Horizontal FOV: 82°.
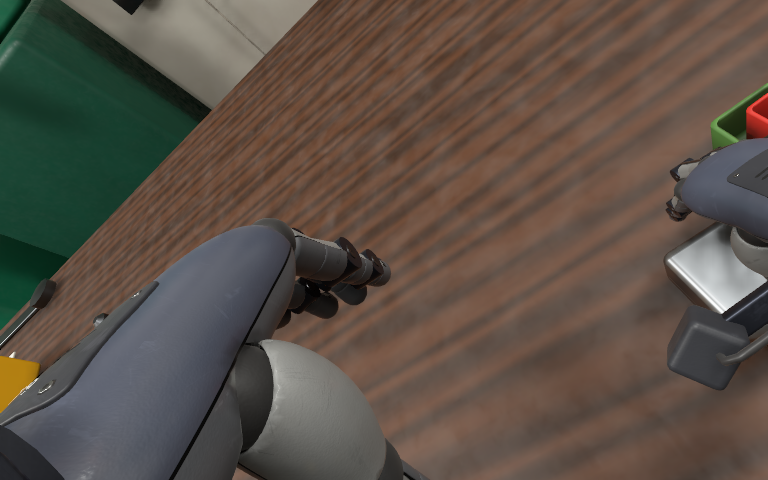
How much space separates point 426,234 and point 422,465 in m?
0.29

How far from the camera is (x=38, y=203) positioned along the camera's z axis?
8.482ft

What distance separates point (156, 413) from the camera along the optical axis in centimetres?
7.3

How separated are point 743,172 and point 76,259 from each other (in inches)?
69.14

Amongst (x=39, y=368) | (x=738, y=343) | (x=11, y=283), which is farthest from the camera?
(x=11, y=283)

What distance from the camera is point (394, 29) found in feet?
2.97

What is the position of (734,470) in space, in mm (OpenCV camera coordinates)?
(273, 179, 342)

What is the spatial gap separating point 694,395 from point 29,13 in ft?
10.09

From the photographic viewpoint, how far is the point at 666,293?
0.42 metres

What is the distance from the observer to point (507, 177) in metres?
0.58

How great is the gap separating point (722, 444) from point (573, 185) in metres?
0.29

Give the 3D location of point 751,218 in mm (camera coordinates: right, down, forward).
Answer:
(206, -12, 246)

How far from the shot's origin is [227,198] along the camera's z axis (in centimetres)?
102.8

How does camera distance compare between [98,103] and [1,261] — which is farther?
[1,261]

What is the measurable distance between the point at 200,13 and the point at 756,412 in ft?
9.26

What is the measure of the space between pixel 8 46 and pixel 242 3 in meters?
1.12

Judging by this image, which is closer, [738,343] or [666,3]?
[738,343]

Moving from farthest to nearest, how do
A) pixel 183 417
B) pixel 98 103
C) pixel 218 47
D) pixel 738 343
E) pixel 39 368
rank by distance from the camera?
pixel 218 47 > pixel 98 103 > pixel 39 368 > pixel 738 343 > pixel 183 417

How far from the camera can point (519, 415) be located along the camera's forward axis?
45.1 centimetres

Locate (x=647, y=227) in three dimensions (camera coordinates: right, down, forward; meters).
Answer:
(0.272, -0.013, 0.454)

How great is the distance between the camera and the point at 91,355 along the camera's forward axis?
0.267 feet

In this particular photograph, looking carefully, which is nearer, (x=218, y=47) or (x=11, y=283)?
(x=218, y=47)

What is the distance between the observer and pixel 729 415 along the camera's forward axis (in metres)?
0.36
